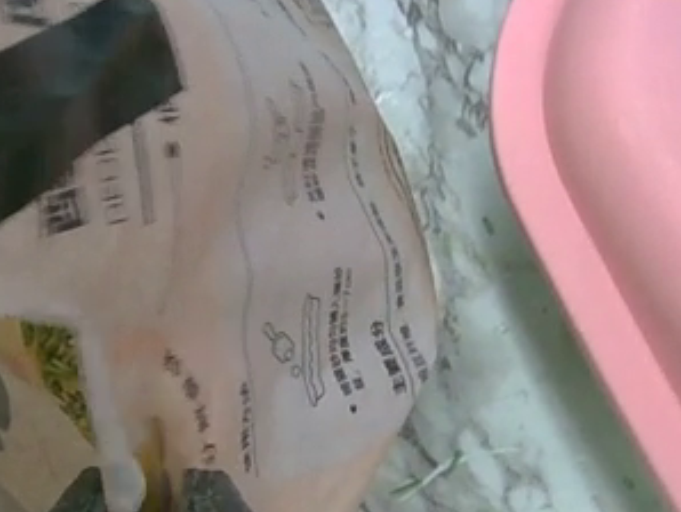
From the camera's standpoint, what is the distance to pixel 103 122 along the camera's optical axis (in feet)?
0.39

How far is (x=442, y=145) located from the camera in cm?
31.9

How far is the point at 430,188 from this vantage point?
31.8 cm

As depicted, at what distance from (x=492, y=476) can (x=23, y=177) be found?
0.758ft

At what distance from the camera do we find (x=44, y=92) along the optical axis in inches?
4.28

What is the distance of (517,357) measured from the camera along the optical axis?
1.008ft

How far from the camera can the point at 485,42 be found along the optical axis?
12.71 inches

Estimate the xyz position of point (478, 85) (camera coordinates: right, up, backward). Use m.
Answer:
(0.045, 0.056, -0.321)

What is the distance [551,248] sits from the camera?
0.753 ft

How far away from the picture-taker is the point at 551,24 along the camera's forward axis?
23.5 cm

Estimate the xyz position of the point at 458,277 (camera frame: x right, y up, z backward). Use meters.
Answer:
(0.038, -0.008, -0.313)

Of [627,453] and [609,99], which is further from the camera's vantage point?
[627,453]

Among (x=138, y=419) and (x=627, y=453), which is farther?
(x=627, y=453)

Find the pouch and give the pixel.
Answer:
[302,186]

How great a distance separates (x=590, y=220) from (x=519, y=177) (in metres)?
0.02

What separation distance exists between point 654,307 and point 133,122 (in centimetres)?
13.5

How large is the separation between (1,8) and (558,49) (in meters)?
0.15
